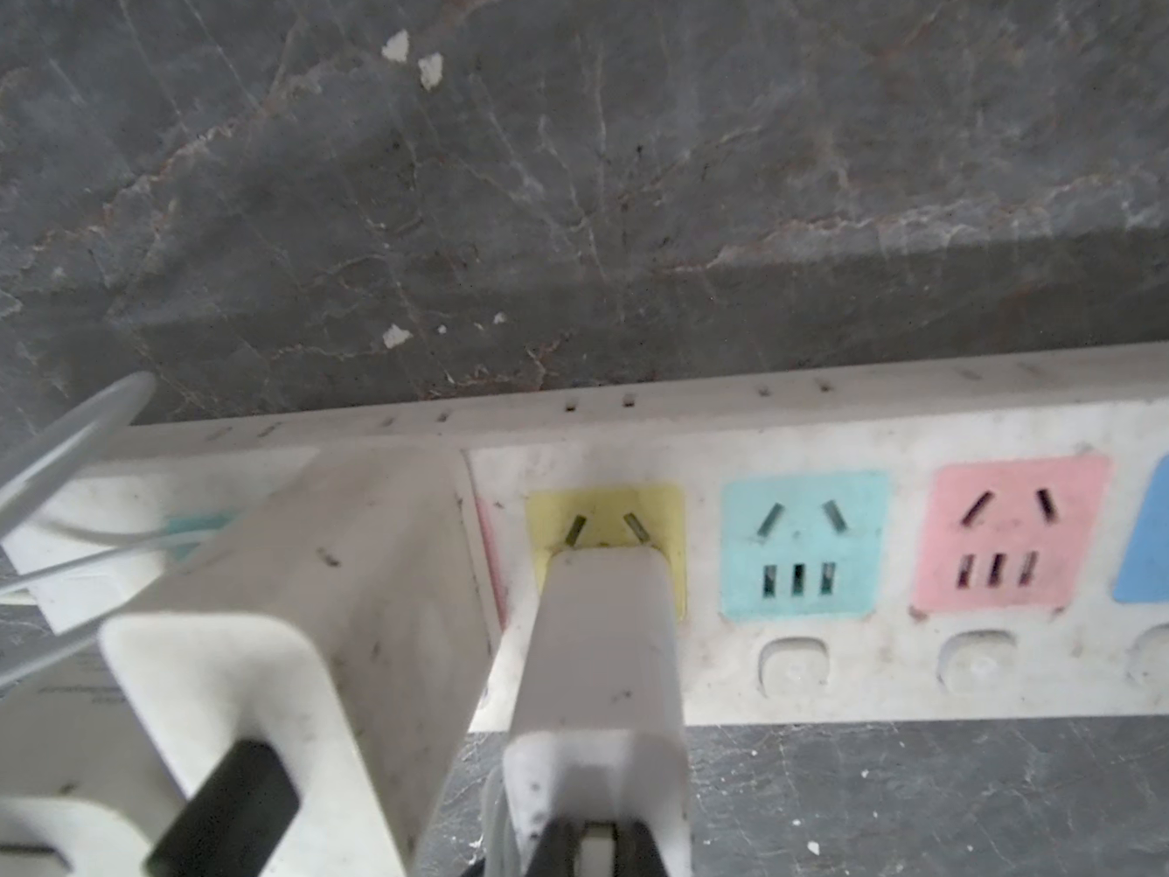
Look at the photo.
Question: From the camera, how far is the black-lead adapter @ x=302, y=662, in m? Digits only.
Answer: 0.07

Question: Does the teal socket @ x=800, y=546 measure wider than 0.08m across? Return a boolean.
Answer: false

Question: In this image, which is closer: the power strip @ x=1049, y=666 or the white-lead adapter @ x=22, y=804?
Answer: white-lead adapter

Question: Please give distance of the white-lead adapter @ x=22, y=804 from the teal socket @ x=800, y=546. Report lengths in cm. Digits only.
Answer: 14

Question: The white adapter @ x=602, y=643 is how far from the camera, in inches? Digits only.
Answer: 4

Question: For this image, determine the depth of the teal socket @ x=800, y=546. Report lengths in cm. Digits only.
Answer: 13

